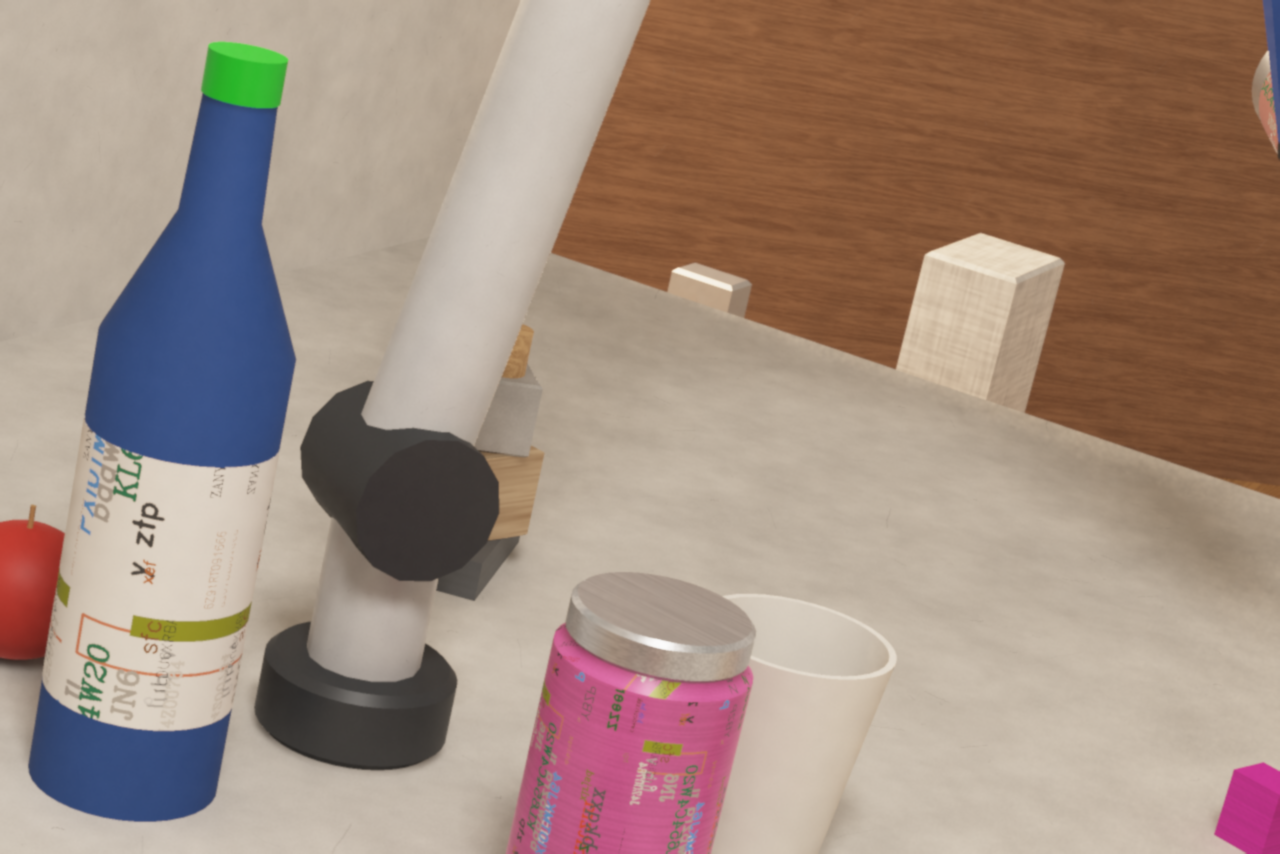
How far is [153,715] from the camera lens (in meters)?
1.071

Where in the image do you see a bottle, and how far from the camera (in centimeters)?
(173,483), 104.1 centimeters

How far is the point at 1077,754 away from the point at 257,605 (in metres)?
0.405

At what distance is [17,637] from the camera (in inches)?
46.30

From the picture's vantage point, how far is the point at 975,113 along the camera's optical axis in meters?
4.431

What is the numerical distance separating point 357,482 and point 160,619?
0.113 metres

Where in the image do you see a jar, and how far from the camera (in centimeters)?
[636, 720], 100.4 centimeters

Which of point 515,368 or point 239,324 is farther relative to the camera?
point 515,368

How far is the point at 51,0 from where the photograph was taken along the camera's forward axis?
1.542 meters

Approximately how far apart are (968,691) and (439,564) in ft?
1.191

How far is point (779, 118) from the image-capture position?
4357 millimetres

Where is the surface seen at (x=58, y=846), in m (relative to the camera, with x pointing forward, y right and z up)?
(1.054, -0.221, -0.159)

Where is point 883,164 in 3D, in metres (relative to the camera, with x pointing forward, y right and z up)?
(4.425, 0.389, 0.419)

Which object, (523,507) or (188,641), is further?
(523,507)

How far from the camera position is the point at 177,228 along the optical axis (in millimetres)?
1038

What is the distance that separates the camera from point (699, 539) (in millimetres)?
1537

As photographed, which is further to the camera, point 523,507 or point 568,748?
point 523,507

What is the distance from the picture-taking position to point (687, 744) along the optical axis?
3.315 ft

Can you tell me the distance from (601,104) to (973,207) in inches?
134.41
